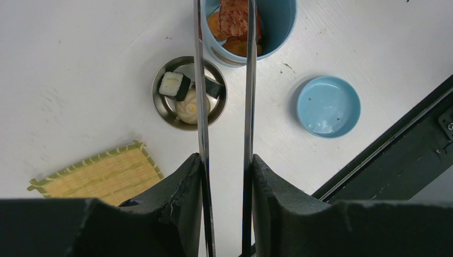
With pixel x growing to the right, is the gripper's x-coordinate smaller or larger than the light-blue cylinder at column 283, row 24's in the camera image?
smaller
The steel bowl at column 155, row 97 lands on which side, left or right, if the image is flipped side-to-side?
right
